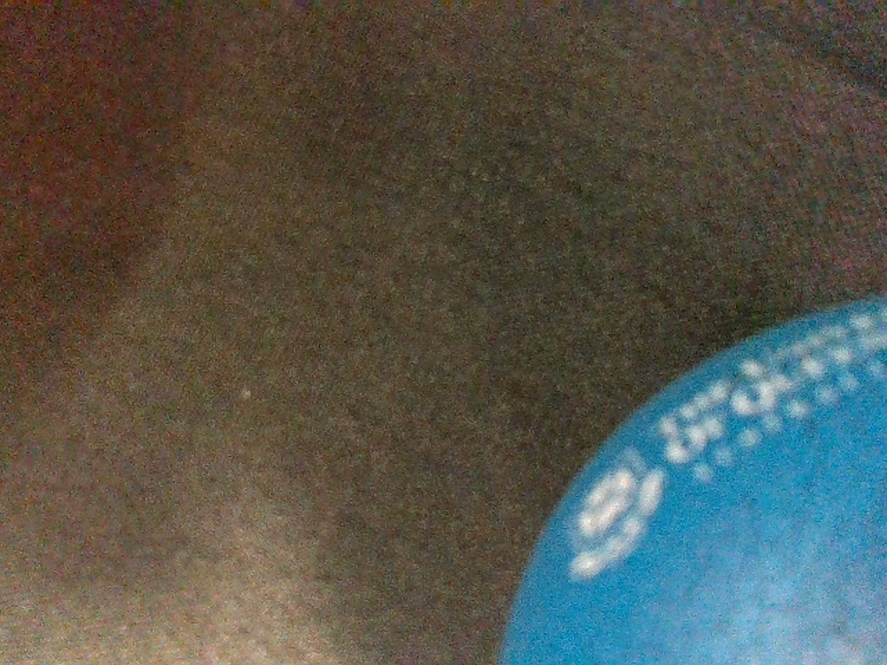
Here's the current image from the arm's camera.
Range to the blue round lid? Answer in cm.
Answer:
4.0 centimetres
